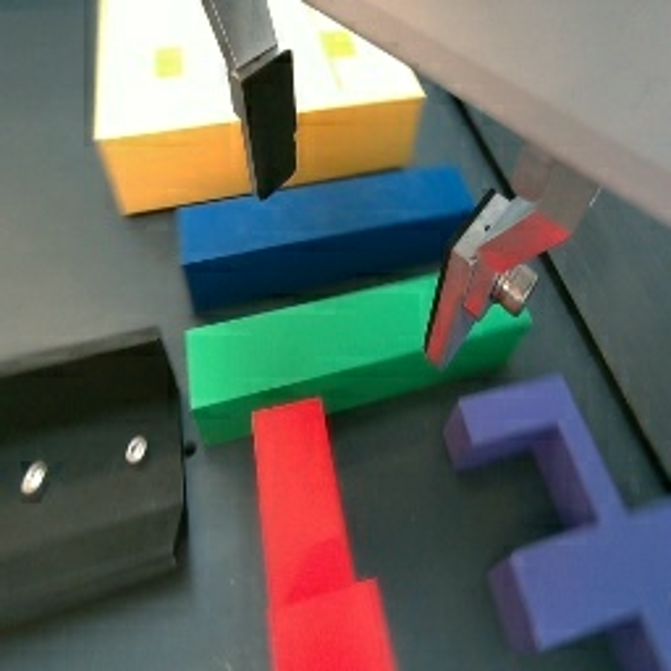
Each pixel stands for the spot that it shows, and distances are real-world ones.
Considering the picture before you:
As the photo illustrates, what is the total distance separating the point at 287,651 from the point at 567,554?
0.15 meters

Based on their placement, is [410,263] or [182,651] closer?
[182,651]

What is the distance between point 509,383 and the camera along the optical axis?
267 mm

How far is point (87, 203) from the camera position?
1.006 ft

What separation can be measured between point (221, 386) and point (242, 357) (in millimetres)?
16

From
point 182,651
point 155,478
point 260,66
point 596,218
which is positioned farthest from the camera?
point 596,218

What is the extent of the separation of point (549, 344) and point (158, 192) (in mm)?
290

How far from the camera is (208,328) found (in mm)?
223

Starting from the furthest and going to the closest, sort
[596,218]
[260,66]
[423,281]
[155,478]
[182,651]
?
[596,218] > [423,281] > [155,478] > [182,651] > [260,66]

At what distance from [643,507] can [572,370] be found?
7.1cm

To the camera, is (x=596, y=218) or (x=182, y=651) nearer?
(x=182, y=651)

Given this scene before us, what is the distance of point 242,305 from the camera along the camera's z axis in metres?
0.28

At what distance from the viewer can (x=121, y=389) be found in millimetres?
220

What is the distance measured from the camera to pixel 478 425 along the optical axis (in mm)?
218

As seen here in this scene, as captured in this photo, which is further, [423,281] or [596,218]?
[596,218]

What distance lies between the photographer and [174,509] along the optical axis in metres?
0.20

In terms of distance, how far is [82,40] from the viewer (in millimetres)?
401

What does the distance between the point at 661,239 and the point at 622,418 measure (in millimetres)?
90

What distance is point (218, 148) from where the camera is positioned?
0.29 m

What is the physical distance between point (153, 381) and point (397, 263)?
173 mm

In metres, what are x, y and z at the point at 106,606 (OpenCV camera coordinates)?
(-0.106, 0.098, 0.194)

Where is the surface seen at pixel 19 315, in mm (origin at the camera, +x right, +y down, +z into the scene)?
(-198, -9, 259)

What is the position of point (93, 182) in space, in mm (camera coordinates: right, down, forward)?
(-183, -89, 316)
